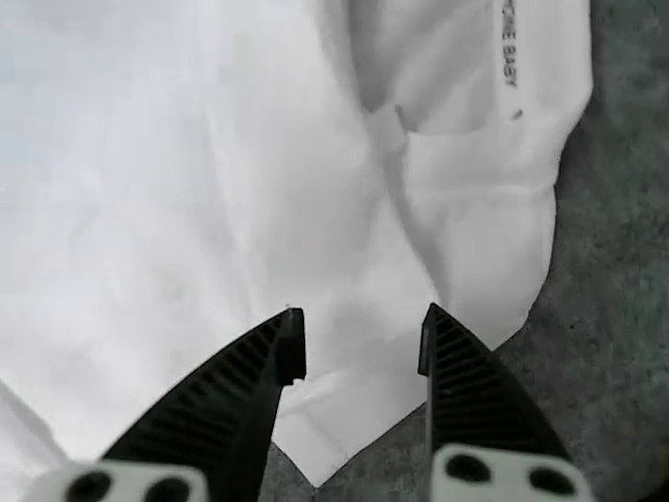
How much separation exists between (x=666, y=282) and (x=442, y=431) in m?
0.14

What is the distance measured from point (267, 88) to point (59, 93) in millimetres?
69

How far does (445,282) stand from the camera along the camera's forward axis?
17.5 cm

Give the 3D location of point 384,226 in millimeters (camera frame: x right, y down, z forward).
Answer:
(22, -7, 170)

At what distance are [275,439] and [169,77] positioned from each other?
0.14 meters

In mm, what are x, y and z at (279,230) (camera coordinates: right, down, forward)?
(-15, -5, 170)

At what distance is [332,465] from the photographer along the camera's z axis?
19.1 centimetres

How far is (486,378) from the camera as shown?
0.10 m

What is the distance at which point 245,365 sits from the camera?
0.345 feet

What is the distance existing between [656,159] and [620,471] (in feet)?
0.41

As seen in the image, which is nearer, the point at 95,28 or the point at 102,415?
the point at 95,28

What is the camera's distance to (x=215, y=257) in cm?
17.2

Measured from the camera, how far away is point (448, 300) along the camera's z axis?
17.6 cm

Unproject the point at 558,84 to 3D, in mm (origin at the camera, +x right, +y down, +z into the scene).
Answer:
(78, -53, 157)

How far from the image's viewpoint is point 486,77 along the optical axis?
0.520 feet

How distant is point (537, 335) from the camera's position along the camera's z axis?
0.18m

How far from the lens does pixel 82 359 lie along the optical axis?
180 millimetres

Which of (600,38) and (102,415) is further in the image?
(102,415)

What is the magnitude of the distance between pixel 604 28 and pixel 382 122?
78 mm
